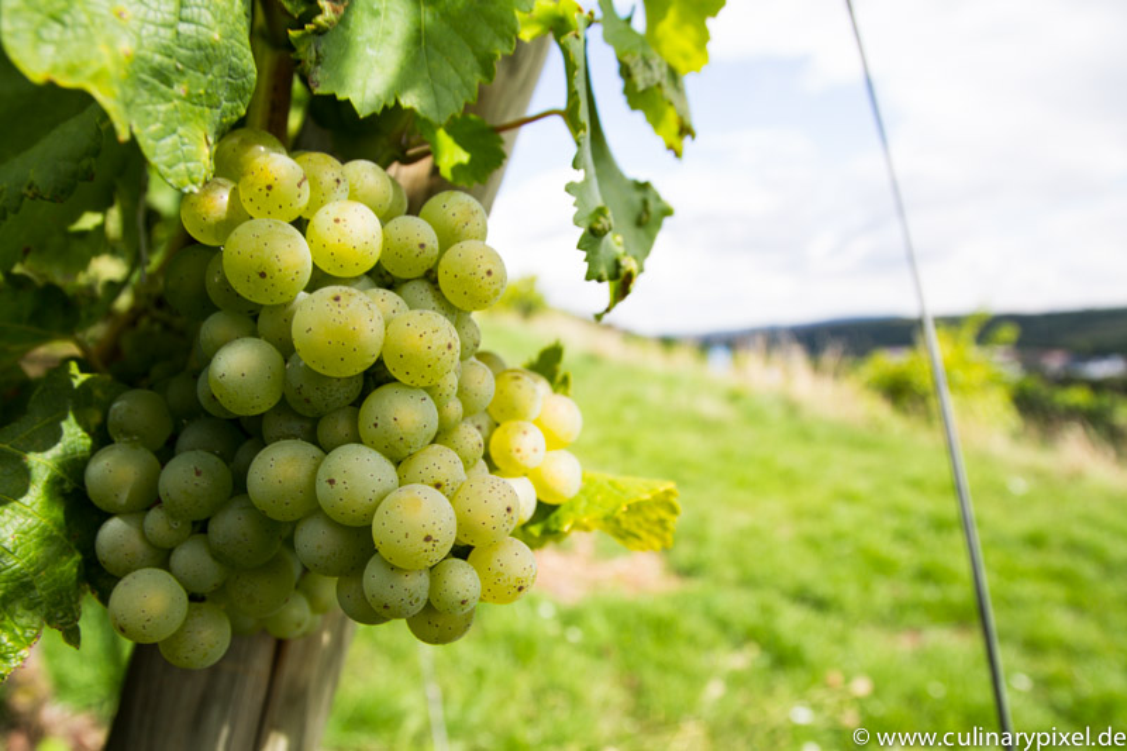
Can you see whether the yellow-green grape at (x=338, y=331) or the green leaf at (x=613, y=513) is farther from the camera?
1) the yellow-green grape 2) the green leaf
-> 2) the green leaf
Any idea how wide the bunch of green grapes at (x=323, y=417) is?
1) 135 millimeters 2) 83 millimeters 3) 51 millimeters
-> 2) 83 millimeters
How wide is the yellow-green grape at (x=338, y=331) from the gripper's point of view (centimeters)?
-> 1.5 centimeters
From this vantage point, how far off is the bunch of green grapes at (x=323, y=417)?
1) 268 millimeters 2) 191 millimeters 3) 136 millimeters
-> 2) 191 millimeters
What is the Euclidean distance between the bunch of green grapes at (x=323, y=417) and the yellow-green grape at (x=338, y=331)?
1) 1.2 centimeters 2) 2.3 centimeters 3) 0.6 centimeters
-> 2) 2.3 centimeters
